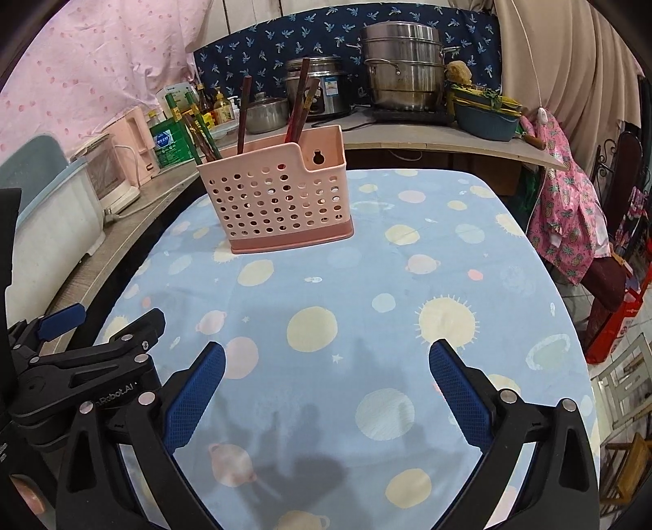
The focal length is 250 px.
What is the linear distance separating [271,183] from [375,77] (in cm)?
66.0

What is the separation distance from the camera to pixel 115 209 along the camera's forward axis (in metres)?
0.444

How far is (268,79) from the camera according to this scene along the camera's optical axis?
913mm

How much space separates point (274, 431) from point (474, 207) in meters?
0.424

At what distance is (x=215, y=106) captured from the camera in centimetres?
84.8

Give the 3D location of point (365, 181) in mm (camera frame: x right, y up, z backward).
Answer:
(74, 182, -469)

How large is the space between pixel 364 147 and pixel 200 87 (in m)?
0.863

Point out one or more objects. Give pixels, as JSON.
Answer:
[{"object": "pink garment", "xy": [571, 212]}]

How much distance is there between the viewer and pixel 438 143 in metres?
0.538

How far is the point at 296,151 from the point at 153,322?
22.3 centimetres

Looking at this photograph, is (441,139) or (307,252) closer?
(307,252)

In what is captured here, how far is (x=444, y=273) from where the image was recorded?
0.905 ft

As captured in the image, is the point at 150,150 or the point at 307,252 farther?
the point at 150,150

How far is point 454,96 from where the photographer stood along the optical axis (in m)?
0.579

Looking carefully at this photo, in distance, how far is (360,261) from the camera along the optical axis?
31.1 cm

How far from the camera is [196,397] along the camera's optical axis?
0.079 meters

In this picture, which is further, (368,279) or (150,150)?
(150,150)

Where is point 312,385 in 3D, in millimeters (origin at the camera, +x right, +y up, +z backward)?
(-13, -99, -211)
